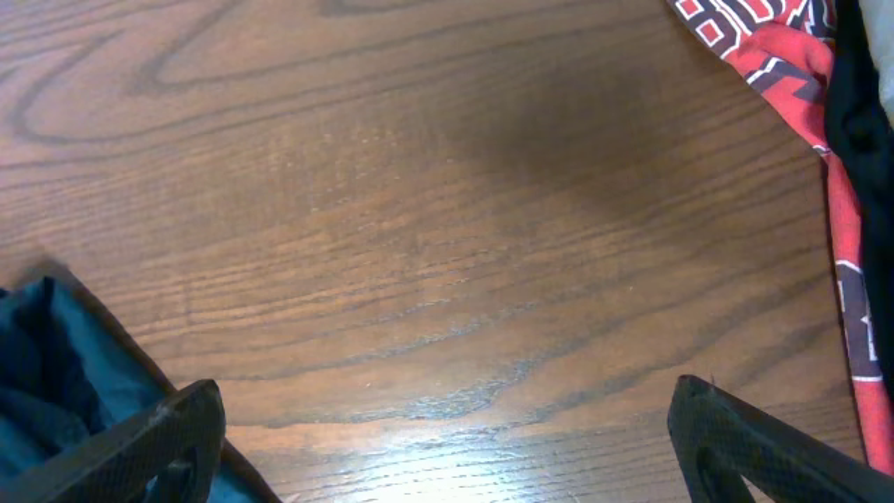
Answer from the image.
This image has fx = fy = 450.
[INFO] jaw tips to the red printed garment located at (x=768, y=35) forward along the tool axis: 14.7 centimetres
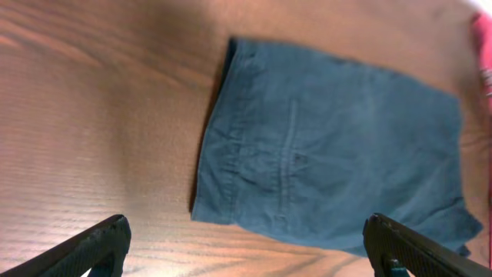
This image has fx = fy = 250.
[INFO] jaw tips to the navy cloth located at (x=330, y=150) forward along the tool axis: 22.6 centimetres
